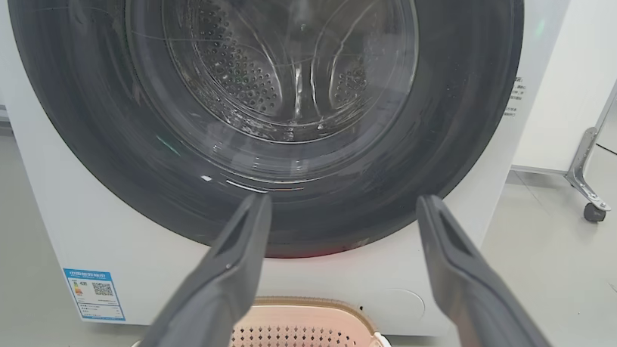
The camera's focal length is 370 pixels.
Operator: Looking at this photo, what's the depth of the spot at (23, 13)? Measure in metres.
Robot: Estimated at 0.284 m.
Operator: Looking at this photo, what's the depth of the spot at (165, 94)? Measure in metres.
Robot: Estimated at 0.363 m.
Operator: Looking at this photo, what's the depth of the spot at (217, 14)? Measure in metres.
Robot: Estimated at 0.346 m.
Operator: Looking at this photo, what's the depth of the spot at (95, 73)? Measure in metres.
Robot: Estimated at 0.329 m.
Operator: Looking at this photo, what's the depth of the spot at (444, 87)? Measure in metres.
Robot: Estimated at 0.317 m.
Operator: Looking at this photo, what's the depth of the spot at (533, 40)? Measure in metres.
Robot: Estimated at 0.312 m.
